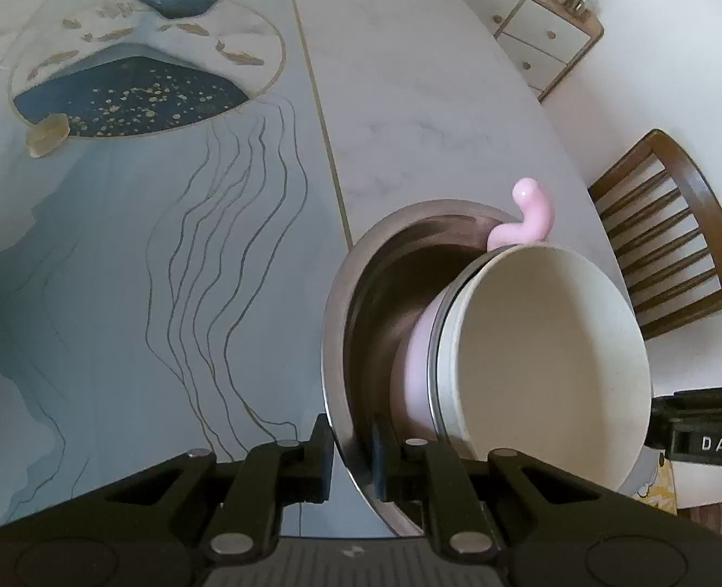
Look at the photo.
How far is the spot at (556, 25) to the spot at (420, 0) in inches? 26.0 in
Give me the depth of the spot at (514, 40). I need it in inches. 35.6 in
How far is the spot at (381, 309) from me, looking through this camera in inches? 6.5 in
please estimate depth for the spot at (361, 271)
I need it in inches. 6.3 in
